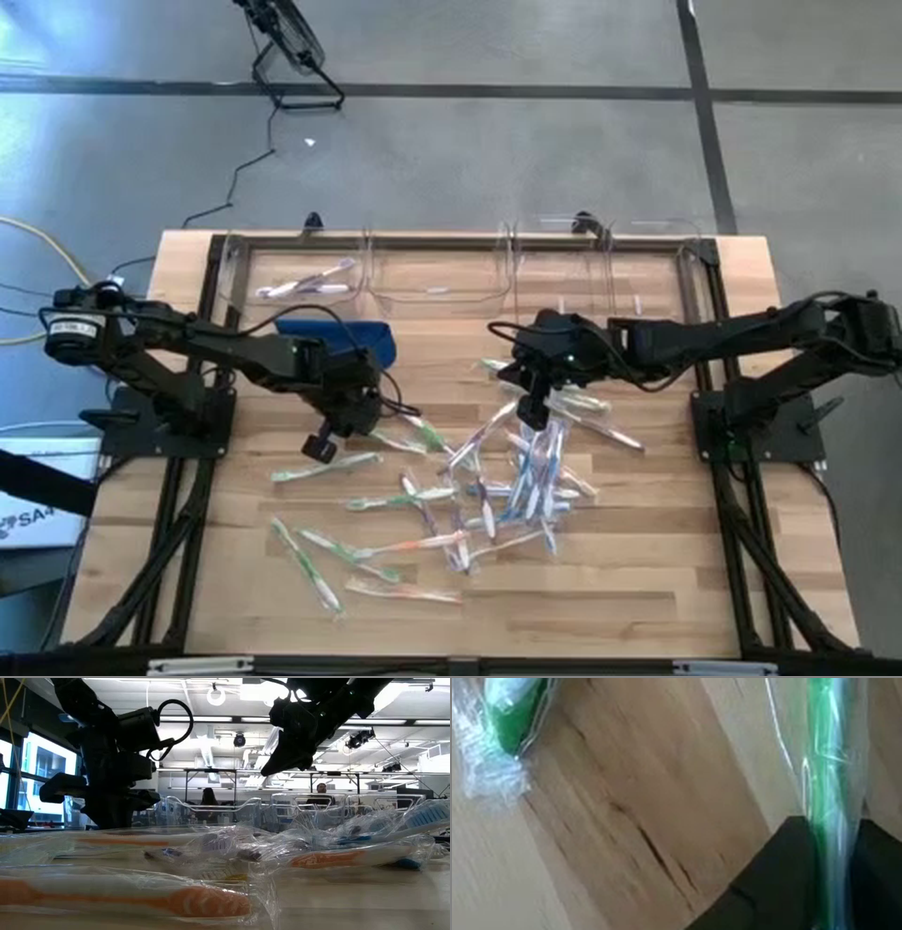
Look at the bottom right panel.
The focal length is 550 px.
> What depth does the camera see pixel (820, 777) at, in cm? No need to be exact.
Around 10 cm.
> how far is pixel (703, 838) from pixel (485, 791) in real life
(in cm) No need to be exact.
That's roughly 4 cm.
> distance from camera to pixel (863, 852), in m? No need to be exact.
The camera is 0.09 m from pixel (863, 852).
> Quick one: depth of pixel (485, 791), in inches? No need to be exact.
The camera is 5 in from pixel (485, 791).
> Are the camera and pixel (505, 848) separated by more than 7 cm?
Yes.
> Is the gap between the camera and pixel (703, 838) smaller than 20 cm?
Yes.
